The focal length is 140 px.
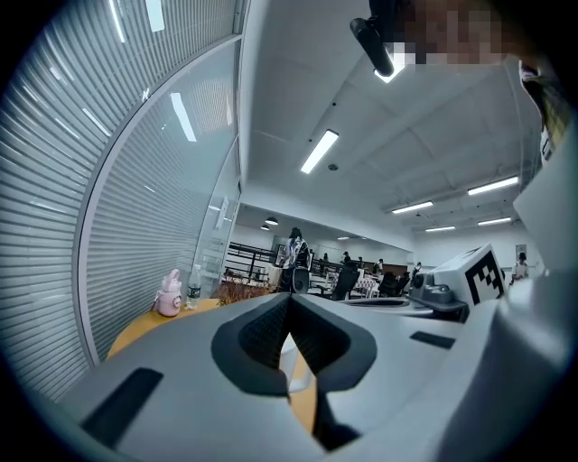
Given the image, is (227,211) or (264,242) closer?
(227,211)

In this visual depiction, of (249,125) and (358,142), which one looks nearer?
(249,125)

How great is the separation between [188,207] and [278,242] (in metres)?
4.55

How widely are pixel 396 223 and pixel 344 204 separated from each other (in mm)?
2980

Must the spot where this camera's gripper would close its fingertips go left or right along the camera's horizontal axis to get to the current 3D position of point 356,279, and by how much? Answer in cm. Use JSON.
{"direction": "right", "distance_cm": 110.1}

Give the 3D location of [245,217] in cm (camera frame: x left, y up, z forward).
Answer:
(171.0, 42.1, 512.2)

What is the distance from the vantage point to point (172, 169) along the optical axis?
557 mm

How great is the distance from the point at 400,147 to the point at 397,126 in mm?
587

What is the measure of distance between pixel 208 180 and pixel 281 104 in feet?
7.11

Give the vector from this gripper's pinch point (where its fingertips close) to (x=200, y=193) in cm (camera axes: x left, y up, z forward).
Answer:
(75.5, 34.4, 90.5)

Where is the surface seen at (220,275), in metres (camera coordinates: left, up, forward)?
(1.678, -1.179, 3.028)

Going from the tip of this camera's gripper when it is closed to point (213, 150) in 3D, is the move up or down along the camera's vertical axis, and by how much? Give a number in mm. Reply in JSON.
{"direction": "up", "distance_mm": 715}

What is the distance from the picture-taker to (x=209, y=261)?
71.40 inches

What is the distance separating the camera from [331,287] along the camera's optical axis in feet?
11.06

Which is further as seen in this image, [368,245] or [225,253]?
[368,245]

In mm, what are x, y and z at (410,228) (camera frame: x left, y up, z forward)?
(-5895, -47, 5317)

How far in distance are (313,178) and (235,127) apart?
10.554ft

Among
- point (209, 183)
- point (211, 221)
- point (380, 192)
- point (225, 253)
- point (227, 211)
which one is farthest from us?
point (380, 192)

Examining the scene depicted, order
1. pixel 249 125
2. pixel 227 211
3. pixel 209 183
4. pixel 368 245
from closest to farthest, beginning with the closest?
1. pixel 209 183
2. pixel 249 125
3. pixel 227 211
4. pixel 368 245

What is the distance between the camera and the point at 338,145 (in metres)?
2.79

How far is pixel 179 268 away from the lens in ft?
2.86

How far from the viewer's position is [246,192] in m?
3.50

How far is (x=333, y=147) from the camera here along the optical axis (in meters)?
2.87

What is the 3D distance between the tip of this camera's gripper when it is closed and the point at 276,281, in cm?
263.9

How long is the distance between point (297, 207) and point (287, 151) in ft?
5.18

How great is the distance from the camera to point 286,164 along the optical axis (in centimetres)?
376.4

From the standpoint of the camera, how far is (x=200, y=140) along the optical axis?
0.72 meters
